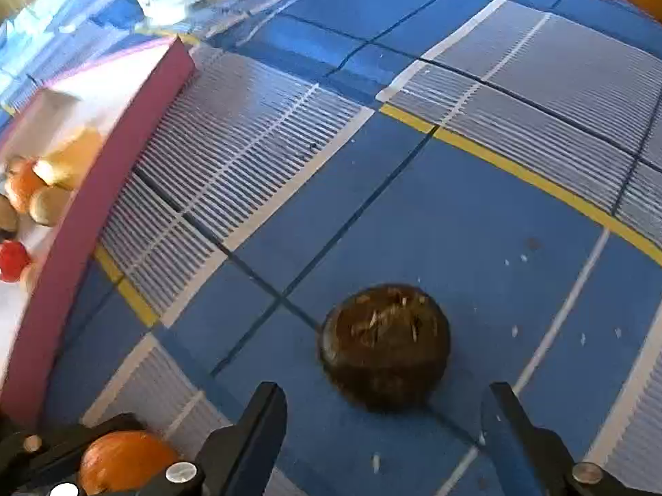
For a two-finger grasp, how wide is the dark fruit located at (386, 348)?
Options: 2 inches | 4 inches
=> 2 inches
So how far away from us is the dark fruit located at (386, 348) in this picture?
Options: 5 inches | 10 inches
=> 5 inches
